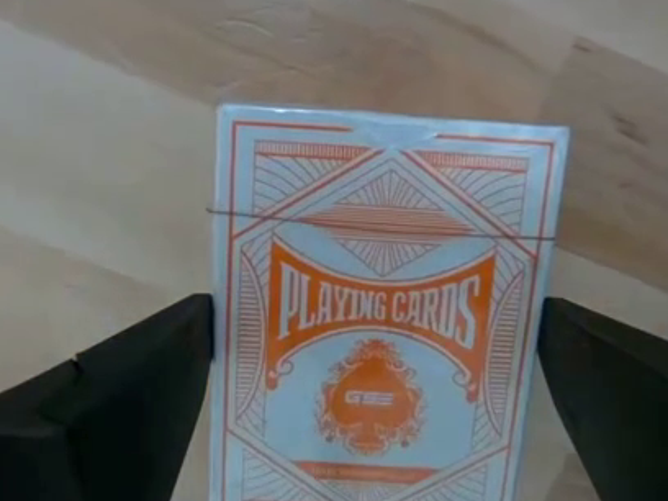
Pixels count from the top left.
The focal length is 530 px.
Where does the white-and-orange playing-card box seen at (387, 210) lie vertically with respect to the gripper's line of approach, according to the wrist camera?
up by 2.3 centimeters

